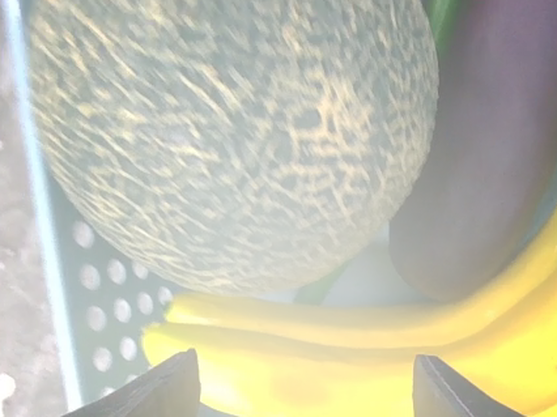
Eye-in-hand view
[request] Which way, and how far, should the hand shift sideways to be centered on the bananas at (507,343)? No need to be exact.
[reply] right: 0.06 meters
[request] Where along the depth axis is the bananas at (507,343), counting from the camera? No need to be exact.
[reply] 0.18 meters
